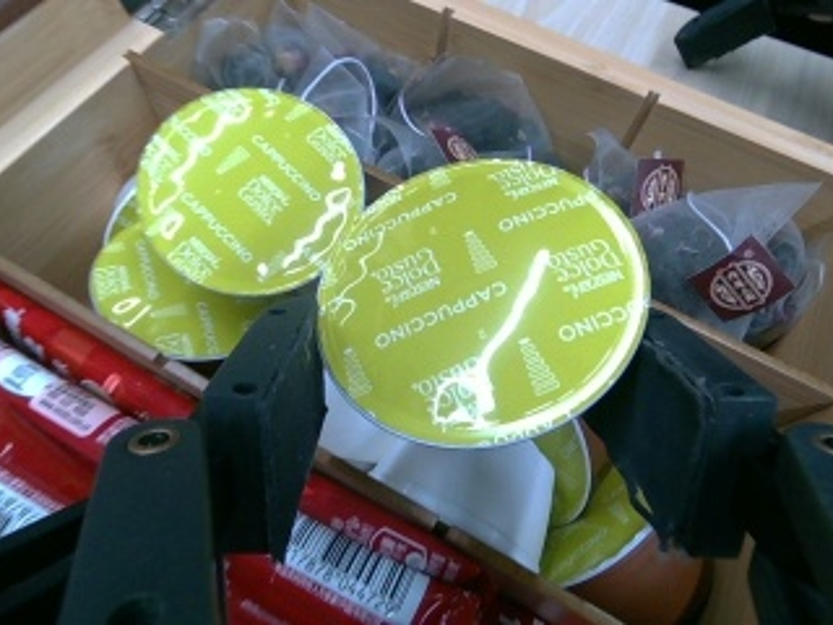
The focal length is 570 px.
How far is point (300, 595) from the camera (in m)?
0.108
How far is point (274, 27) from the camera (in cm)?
20.1
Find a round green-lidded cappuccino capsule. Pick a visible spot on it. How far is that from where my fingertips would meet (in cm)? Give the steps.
Where the fingertips would meet: at (462, 350), depth ≈ 11.4 cm
Round green-lidded cappuccino capsule: at (251, 175), depth ≈ 13.6 cm
Ahead = object depth - fingertip depth = 13.6 - 11.4 = 2.2 cm
Right of the fingertips ≈ -4.9 cm
Down from the fingertips ≈ -4.1 cm
Distance = sqrt(ahead^2 + right^2 + down^2) = sqrt(2.2^2 + (-4.9)^2 + (-4.1)^2) = 6.8 cm
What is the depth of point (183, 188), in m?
0.133
